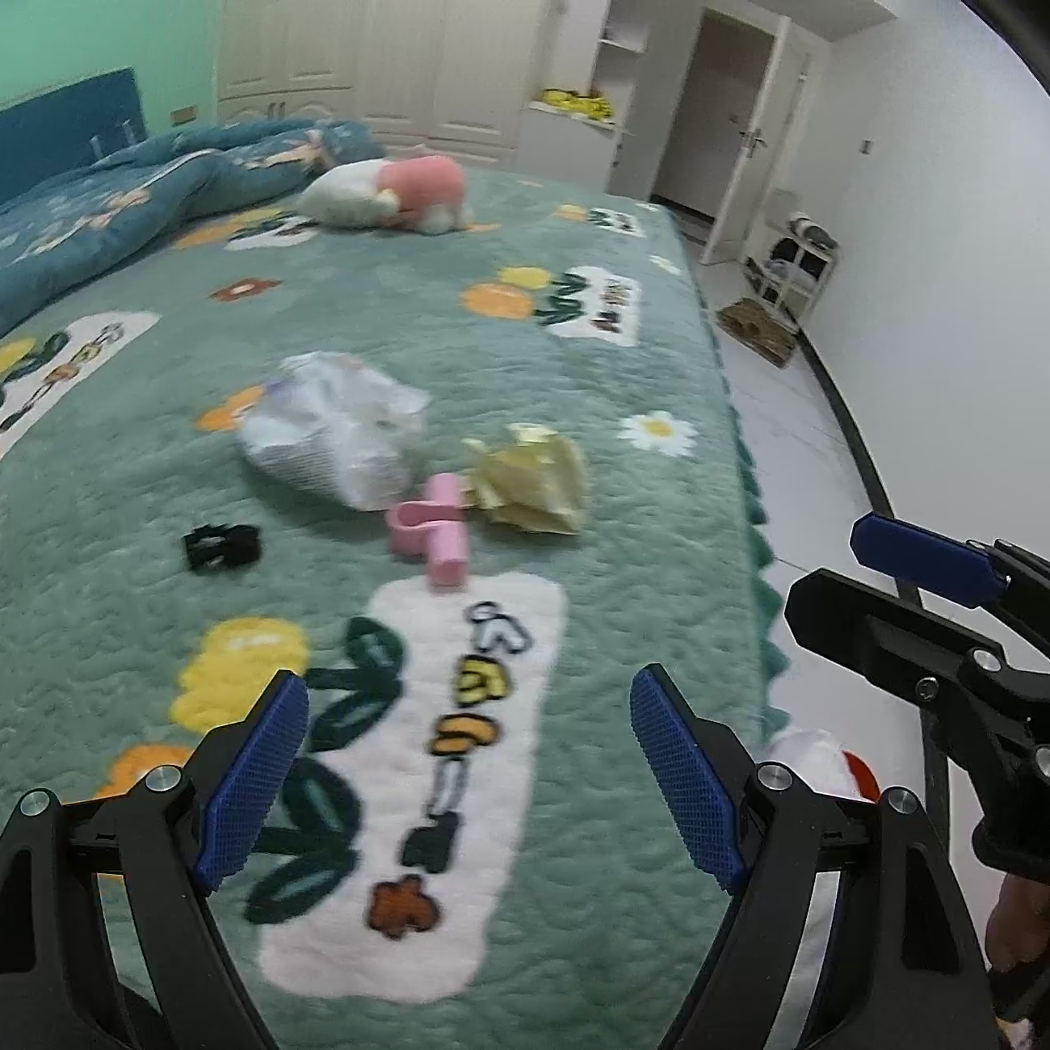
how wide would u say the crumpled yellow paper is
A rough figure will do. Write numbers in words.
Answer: seventy-seven millimetres
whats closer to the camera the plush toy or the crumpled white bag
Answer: the crumpled white bag
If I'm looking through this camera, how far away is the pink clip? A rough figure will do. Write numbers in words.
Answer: two hundred seventy-eight millimetres
